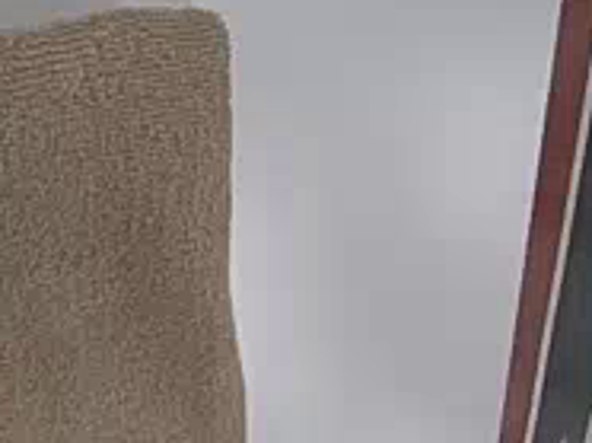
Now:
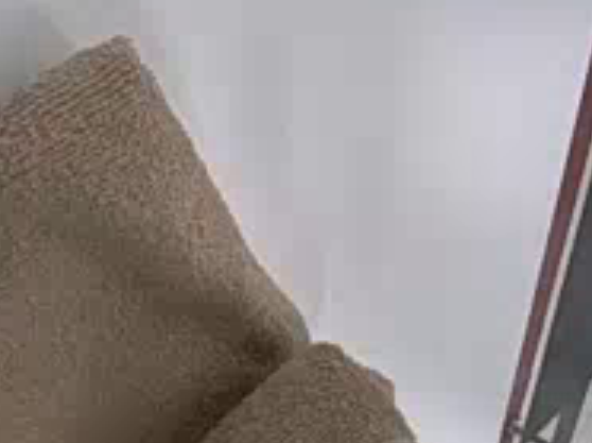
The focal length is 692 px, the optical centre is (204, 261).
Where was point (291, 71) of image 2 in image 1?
[248, 76]
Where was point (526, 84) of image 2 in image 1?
[494, 90]
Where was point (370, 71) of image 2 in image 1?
[331, 76]
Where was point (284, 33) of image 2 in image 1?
[238, 37]
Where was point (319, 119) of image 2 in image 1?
[282, 125]
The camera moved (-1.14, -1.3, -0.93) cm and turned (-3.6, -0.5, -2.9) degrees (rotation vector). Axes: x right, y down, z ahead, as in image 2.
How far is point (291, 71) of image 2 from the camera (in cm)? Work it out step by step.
Match in image 1: (248, 76)
Lens distortion: small
Without the rotation = (248, 76) rotated by (3.6, 0.5, 2.9) degrees = (266, 31)
Shift in y = 31 - 71 = -40 px
Pixels from centre = 31 - 261 = -230 px
Depth = (focal length * move down - pixels from centre * move ahead) / shift = (692 * (-1.3) - (-230) * (-0.93)) / (-40) = (-899.6 - 213.9) / (-40) = -1113.5 / (-40) = 27.8 cm
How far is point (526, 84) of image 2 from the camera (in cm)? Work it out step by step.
Match in image 1: (494, 90)
Lens distortion: small
Without the rotation = (494, 90) rotated by (3.6, 0.5, 2.9) degrees = (516, 58)
Shift in y = 58 - 84 = -26 px
Pixels from centre = 58 - 261 = -203 px
Depth = (focal length * move down - pixels from centre * move ahead) / shift = (692 * (-1.3) - (-203) * (-0.93)) / (-26) = (-899.6 - 188.79) / (-26) = -1088.39 / (-26) = 41.9 cm
